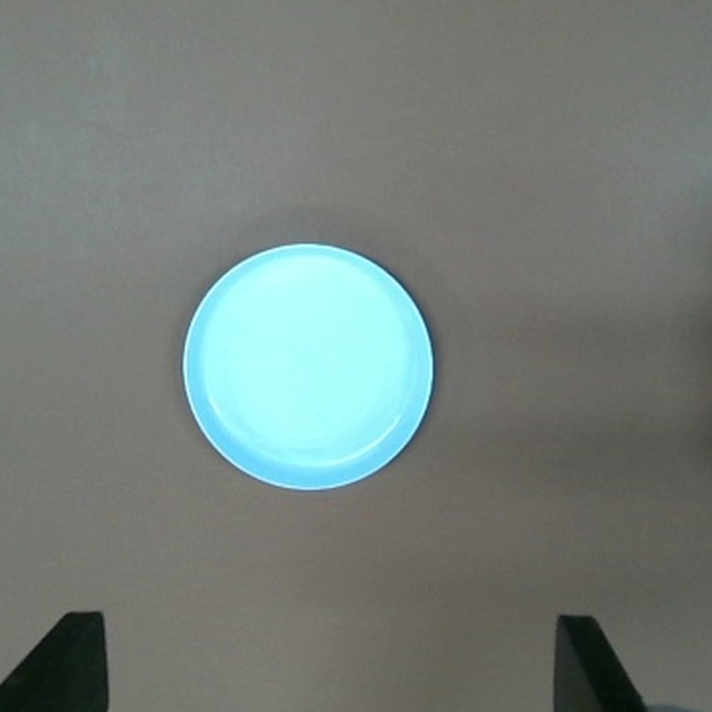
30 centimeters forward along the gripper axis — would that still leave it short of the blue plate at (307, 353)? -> Yes
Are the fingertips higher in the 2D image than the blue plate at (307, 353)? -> No
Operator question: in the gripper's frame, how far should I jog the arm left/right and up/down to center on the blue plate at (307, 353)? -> Left: 4.4 centimeters, up: 3.8 centimeters
